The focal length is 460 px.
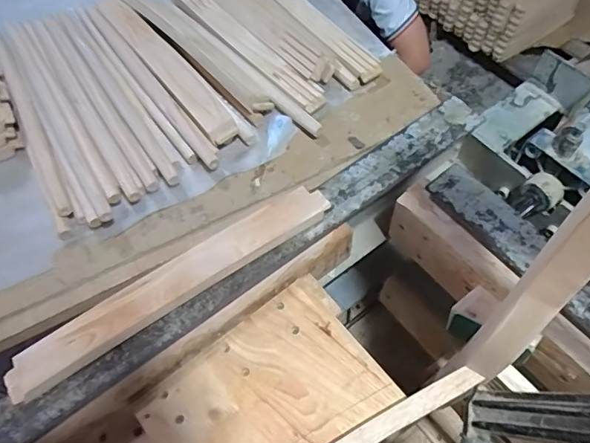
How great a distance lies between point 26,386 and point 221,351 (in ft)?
0.647

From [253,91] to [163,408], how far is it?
46.1cm

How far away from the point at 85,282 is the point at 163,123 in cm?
25.7

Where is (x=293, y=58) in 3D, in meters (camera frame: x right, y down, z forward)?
(-0.002, -0.257, 0.743)

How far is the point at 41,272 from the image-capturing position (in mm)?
627

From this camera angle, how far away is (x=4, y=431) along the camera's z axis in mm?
460

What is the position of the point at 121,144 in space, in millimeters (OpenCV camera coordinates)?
(-254, -112, 687)

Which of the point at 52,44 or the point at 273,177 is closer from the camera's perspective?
the point at 273,177

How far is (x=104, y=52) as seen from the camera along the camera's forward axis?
78.6 cm

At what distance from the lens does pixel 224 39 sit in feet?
2.549

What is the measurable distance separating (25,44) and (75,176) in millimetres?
283

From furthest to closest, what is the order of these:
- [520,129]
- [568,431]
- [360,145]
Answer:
[520,129], [360,145], [568,431]

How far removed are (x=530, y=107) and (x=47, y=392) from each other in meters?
0.818

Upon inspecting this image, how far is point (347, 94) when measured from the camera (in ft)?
2.420

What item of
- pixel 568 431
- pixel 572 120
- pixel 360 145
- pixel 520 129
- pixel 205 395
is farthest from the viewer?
pixel 520 129

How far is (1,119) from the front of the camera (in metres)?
0.664

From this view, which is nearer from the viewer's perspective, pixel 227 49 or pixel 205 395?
pixel 205 395

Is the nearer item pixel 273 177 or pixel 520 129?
pixel 273 177

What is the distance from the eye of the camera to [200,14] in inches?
31.88

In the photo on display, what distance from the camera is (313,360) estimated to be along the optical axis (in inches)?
20.31

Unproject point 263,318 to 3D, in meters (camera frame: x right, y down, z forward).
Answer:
(-0.037, 0.114, 0.543)

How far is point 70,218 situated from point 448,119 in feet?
1.740

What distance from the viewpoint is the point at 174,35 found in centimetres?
75.1
